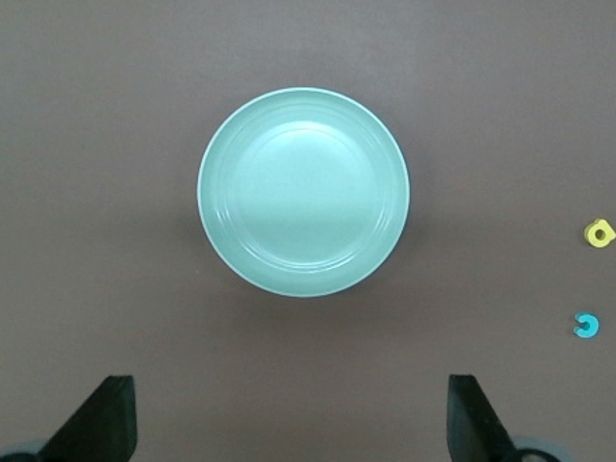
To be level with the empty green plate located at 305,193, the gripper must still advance 353 millimeters.
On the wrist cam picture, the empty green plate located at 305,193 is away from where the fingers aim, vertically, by 25 millimeters up.
